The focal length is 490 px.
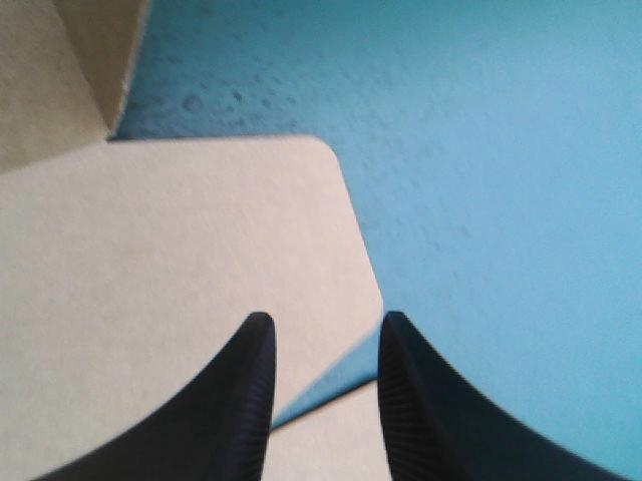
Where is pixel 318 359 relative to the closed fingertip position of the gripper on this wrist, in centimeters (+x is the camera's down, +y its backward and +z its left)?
(5.0, -16.5, 0.2)

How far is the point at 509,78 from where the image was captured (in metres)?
0.318

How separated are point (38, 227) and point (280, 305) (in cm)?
12.5

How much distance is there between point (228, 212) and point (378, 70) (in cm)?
11.9

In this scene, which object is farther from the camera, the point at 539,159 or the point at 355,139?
the point at 539,159

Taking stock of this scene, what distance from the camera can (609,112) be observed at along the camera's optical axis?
34.8 centimetres

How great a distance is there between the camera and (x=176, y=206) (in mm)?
254

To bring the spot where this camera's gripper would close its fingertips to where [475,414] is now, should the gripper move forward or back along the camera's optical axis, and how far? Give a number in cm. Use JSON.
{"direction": "back", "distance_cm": 4.6}

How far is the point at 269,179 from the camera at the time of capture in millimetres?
269

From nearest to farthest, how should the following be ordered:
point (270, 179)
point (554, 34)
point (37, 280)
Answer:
1. point (37, 280)
2. point (270, 179)
3. point (554, 34)

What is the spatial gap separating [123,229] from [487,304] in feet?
0.740

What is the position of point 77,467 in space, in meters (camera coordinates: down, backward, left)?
(0.031, -0.061, 0.030)

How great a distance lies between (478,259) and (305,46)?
6.69 inches

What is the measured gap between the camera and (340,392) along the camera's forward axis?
29.3 centimetres

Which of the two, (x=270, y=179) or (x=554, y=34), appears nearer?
(x=270, y=179)

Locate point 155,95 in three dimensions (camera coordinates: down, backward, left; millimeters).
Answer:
(-60, -247, 81)

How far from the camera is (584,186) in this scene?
345 millimetres

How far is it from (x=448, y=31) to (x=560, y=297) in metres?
0.194

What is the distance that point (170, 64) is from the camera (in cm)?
24.9

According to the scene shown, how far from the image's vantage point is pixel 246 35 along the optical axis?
26.0 cm

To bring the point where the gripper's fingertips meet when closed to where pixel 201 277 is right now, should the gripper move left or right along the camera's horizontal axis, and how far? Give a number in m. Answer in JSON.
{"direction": "left", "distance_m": 0.064}

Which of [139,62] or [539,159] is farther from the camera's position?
[539,159]

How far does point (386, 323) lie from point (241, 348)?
0.113 feet

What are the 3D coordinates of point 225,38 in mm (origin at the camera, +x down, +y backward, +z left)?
(-92, -257, 49)

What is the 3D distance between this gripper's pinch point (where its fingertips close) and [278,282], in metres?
0.155

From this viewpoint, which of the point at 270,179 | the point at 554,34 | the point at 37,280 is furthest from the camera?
the point at 554,34

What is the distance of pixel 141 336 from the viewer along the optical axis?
251mm
